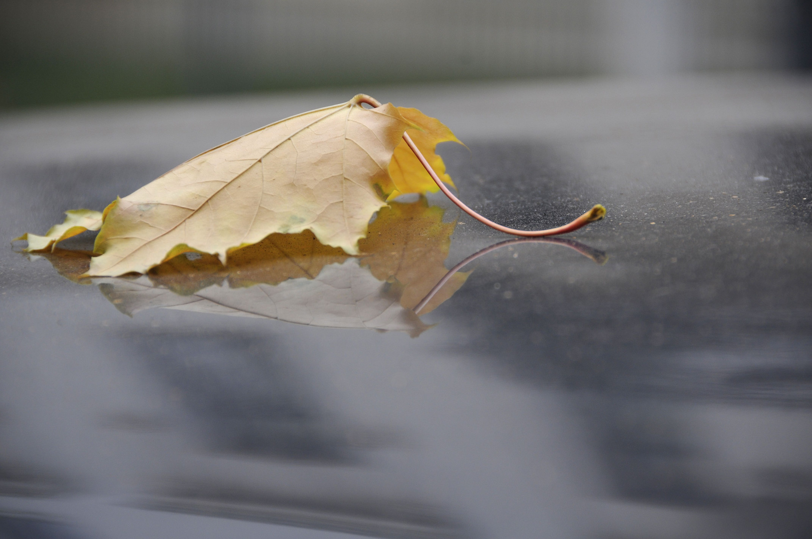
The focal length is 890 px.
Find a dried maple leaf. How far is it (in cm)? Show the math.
Location: (277, 187)
Endpoints: (30, 244), (603, 208)
Apparent span = √((603 − 30)² + (244 − 208)²) = 574 px
True span ≈ 15.2 cm
Depth = focal length × true span ÷ apparent span = 890 × 15.2 ÷ 574 = 23.6 cm
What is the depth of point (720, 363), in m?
0.167
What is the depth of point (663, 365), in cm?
16.6
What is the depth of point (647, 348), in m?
0.172
